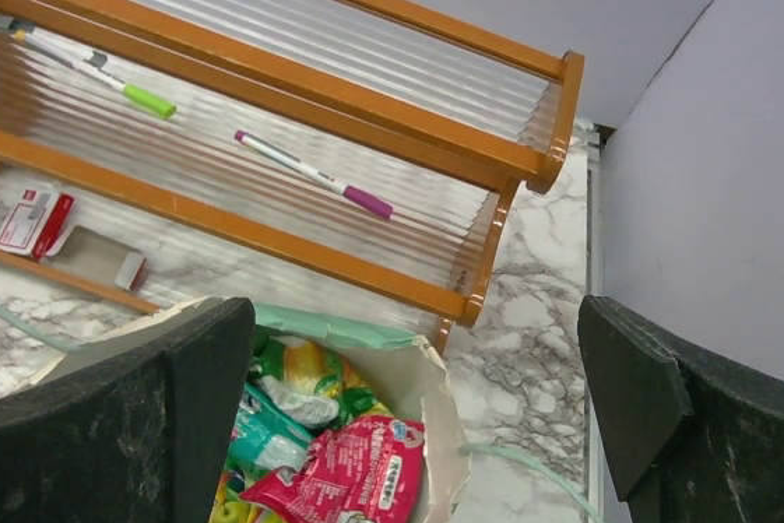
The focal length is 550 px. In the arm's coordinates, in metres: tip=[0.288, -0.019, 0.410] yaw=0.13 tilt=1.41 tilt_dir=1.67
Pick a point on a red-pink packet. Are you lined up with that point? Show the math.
Red-pink packet: pixel (350, 501)
Going straight down, the gripper lands at: (350, 445)
Offset right in the image ≈ 0.002 m
Offset up in the image ≈ -0.031 m
Image right, in the arm's axes = (cos(yaw), sin(yaw)) = (cos(0.13), sin(0.13)) = (0.992, 0.130)
Image up, in the arm's axes = (-sin(yaw), cos(yaw)) = (-0.130, 0.992)
Move = offset right * image right + offset up * image up = 0.002 * (0.992, 0.130) + (-0.031) * (-0.130, 0.992) = (0.006, -0.030) m
Goal = tip + move = (0.288, -0.019) + (0.006, -0.030) = (0.294, -0.049) m
Length of the move = sqrt(0.006^2 + (-0.030)^2) = 0.031 m
Lined up (within 0.02 m)? 0.031 >= 0.02, so no
